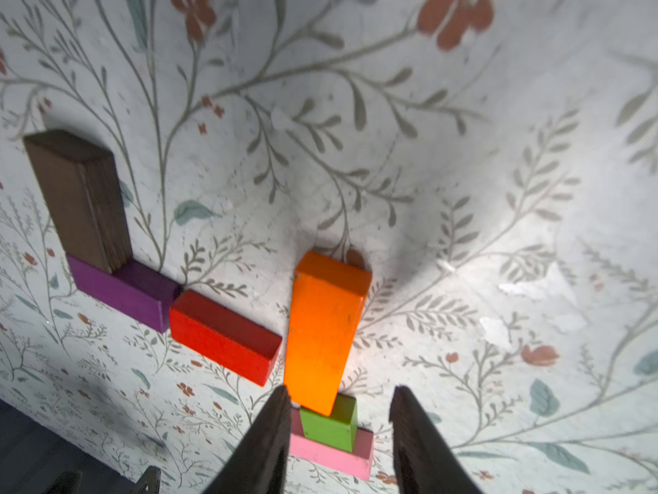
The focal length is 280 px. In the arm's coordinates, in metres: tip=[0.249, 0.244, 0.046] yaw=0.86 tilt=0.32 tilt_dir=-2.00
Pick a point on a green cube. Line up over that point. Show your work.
Green cube: pixel (334, 431)
Going straight down, the gripper lands at: (373, 317)
Gap right in the image ≈ -0.016 m
Gap up in the image ≈ -0.077 m
Image right, in the arm's axes = (cos(yaw), sin(yaw)) = (cos(0.86), sin(0.86)) = (0.652, 0.758)
Image up, in the arm's axes = (-sin(yaw), cos(yaw)) = (-0.758, 0.652)
Move = gap right × image right + gap up × image up = -0.016 × (0.652, 0.758) + (-0.077) × (-0.758, 0.652) = (0.048, -0.062) m
Target = tip + move = (0.249, 0.244) + (0.048, -0.062) = (0.297, 0.182) m
Length of the move = √(0.048² + (-0.062)²) = 0.078 m
Lined up before moving (within 0.02 m)? 0.078 ≥ 0.02, so no
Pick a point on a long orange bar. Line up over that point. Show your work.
Long orange bar: pixel (331, 285)
Going straight down, the gripper lands at: (373, 317)
Gap right in the image ≈ -0.014 m
Gap up in the image ≈ 0.024 m
Image right, in the arm's axes = (cos(yaw), sin(yaw)) = (cos(0.86), sin(0.86)) = (0.652, 0.758)
Image up, in the arm's axes = (-sin(yaw), cos(yaw)) = (-0.758, 0.652)
Move = gap right × image right + gap up × image up = -0.014 × (0.652, 0.758) + 0.024 × (-0.758, 0.652) = (-0.027, 0.005) m
Target = tip + move = (0.249, 0.244) + (-0.027, 0.005) = (0.222, 0.249) m
Length of the move = √((-0.027)² + 0.005²) = 0.027 m
Lined up before moving (within 0.02 m)? 0.027 ≥ 0.02, so no
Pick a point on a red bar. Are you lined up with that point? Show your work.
Red bar: pixel (207, 328)
Going straight down, the gripper lands at: (373, 317)
Gap right in the image ≈ -0.084 m
Gap up in the image ≈ -0.019 m
Image right, in the arm's axes = (cos(yaw), sin(yaw)) = (cos(0.86), sin(0.86)) = (0.652, 0.758)
Image up, in the arm's axes = (-sin(yaw), cos(yaw)) = (-0.758, 0.652)
Move = gap right × image right + gap up × image up = -0.084 × (0.652, 0.758) + (-0.019) × (-0.758, 0.652) = (-0.040, -0.076) m
Target = tip + move = (0.249, 0.244) + (-0.040, -0.076) = (0.209, 0.168) m
Length of the move = √((-0.040)² + (-0.076)²) = 0.086 m
Lined up (within 0.02 m)? 0.086 ≥ 0.02, so no
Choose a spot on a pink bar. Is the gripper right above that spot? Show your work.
Pink bar: pixel (353, 464)
Going straight down, the gripper lands at: (373, 317)
Gap right in the image ≈ -0.004 m
Gap up in the image ≈ -0.106 m
Image right, in the arm's axes = (cos(yaw), sin(yaw)) = (cos(0.86), sin(0.86)) = (0.652, 0.758)
Image up, in the arm's axes = (-sin(yaw), cos(yaw)) = (-0.758, 0.652)
Move = gap right × image right + gap up × image up = -0.004 × (0.652, 0.758) + (-0.106) × (-0.758, 0.652) = (0.078, -0.072) m
Target = tip + move = (0.249, 0.244) + (0.078, -0.072) = (0.327, 0.172) m
Length of the move = √(0.078² + (-0.072)²) = 0.106 m
Lined up (within 0.02 m)? 0.106 ≥ 0.02, so no
